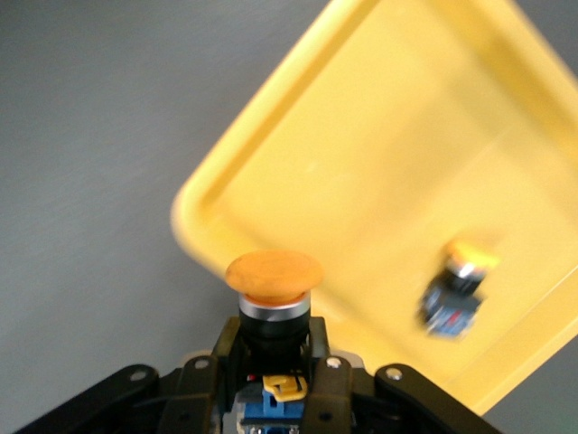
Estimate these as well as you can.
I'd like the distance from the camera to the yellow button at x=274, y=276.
13.9 centimeters
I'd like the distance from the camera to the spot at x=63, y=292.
29.0 centimeters
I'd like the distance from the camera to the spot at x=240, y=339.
14.9 centimeters
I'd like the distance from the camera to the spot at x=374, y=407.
10.4 centimeters
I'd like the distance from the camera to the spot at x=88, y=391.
10.3 centimeters
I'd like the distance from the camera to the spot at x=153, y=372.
11.3 centimeters
